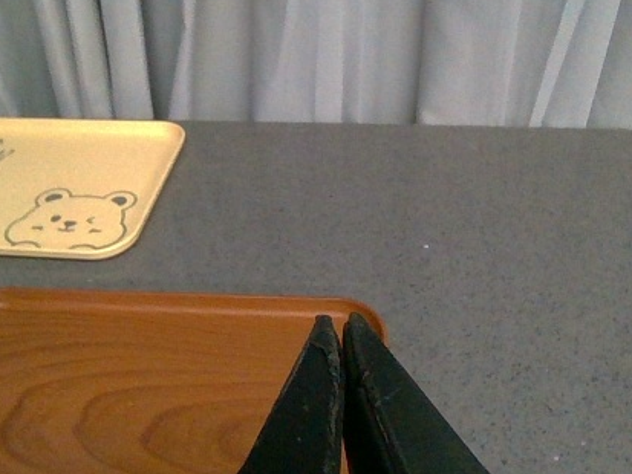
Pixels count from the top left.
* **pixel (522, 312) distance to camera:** 45.2cm.
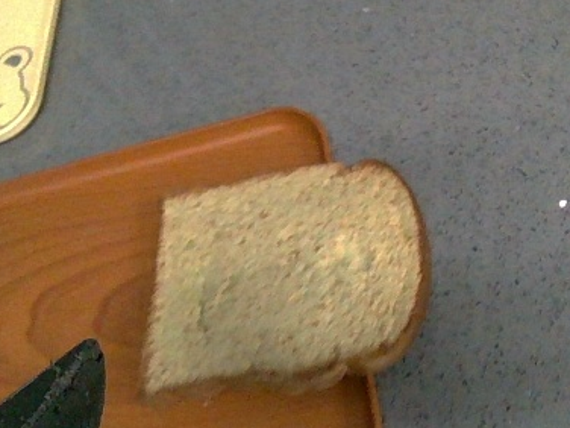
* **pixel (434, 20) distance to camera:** 38.9cm.
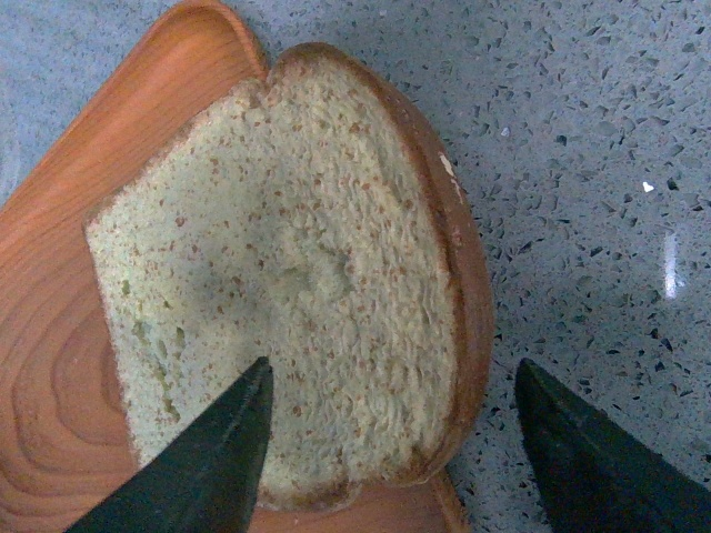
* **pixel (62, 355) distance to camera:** 21.2cm.
